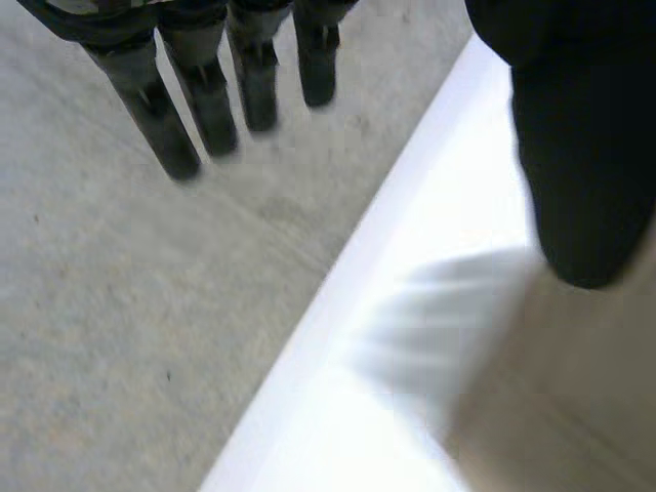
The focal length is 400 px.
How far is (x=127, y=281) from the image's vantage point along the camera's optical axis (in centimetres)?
46.4

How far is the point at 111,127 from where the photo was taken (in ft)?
1.570

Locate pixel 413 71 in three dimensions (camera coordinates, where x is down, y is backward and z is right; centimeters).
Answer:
(-27.8, -62.5, 13.2)

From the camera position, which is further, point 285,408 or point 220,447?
point 220,447

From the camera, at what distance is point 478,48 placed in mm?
567

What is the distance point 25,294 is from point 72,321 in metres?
0.055

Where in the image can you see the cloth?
(559, 390)

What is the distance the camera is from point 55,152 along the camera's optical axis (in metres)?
0.457

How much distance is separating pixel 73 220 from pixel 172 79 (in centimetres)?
21.1

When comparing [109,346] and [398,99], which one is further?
[398,99]

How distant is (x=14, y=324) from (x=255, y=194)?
30.0 centimetres

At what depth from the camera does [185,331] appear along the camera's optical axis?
47.7cm

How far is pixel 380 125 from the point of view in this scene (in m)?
0.594

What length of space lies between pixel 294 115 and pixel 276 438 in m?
0.406

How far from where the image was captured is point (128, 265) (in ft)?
1.530

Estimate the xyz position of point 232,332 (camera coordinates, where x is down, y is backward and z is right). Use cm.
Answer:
(10.2, -49.3, -11.9)

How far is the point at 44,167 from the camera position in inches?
17.76
